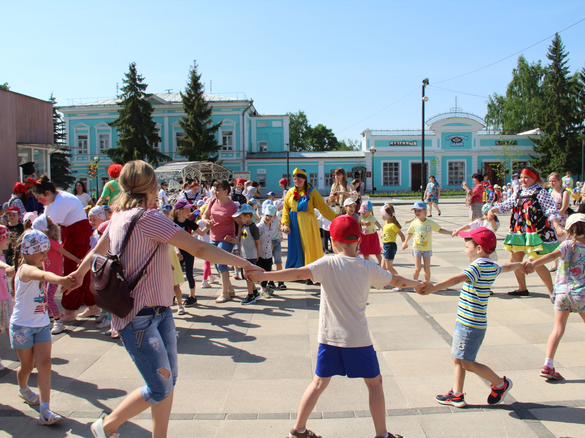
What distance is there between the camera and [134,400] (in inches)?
105

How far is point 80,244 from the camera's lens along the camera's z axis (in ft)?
19.6

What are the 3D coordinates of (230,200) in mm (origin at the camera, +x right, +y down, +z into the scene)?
(-1028, -315, 7406)

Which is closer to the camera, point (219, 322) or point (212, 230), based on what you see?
point (219, 322)

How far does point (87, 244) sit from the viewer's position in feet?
19.8

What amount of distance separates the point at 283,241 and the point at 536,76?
5239cm

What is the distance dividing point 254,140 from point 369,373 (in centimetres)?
4789

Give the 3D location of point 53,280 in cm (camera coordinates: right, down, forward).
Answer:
(-168, 43, 311)

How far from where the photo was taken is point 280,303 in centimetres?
703

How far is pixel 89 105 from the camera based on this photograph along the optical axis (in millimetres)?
47454

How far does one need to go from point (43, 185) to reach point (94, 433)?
370 cm

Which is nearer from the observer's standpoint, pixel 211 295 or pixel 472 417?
pixel 472 417

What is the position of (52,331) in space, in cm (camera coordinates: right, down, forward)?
(-305, 143, 563)

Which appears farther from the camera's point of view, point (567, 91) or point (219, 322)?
point (567, 91)

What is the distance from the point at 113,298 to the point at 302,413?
57.4 inches

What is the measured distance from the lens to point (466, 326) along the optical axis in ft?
11.6

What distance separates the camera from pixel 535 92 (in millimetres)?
54044

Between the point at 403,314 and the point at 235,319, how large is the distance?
2324 millimetres

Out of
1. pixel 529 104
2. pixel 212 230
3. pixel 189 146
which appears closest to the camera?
pixel 212 230

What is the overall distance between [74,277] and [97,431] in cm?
101

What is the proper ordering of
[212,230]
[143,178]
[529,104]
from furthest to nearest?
1. [529,104]
2. [212,230]
3. [143,178]

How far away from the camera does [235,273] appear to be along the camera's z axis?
363 inches

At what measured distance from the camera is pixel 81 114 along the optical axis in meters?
47.4
